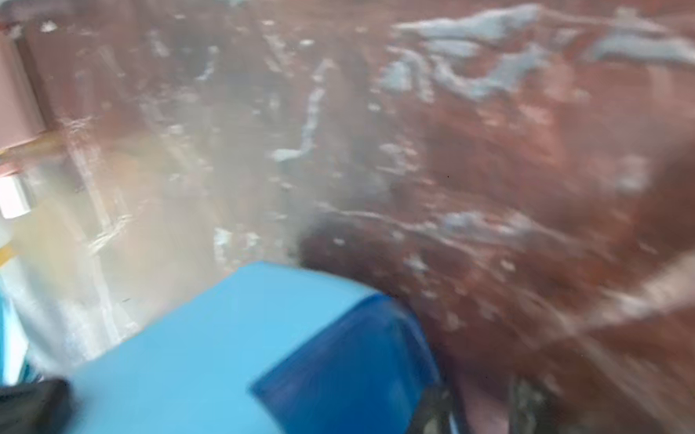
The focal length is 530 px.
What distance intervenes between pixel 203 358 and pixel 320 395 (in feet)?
0.09

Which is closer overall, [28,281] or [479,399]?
[479,399]

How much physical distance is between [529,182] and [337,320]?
4.8cm

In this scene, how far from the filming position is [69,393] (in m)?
0.11

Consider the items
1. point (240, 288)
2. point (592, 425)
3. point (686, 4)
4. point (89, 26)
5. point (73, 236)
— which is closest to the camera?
point (686, 4)

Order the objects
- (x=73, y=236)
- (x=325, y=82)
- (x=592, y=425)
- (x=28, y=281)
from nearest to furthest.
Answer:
(x=592, y=425)
(x=325, y=82)
(x=73, y=236)
(x=28, y=281)

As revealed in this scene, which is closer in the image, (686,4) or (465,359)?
(686,4)

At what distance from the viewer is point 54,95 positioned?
10.28 inches

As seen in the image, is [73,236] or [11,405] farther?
[73,236]

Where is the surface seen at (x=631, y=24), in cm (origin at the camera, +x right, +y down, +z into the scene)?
(3.4, -2.1, 5.6)

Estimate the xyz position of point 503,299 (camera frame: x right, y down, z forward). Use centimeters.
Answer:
(2.8, 1.3, 9.3)

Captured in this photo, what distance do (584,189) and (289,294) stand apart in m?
0.07

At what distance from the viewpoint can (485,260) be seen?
93 millimetres

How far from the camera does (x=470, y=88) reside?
0.262ft

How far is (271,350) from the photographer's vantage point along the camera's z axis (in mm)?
110

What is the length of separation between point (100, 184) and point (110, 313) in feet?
0.31

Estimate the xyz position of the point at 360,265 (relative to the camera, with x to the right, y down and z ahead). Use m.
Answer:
(0.004, 0.009, 0.125)

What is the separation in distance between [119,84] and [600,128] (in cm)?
17.3

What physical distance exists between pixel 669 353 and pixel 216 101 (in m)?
0.12

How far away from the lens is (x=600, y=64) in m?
0.06

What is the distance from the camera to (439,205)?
96 millimetres

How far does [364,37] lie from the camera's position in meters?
0.09

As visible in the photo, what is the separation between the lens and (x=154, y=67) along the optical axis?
0.17 m
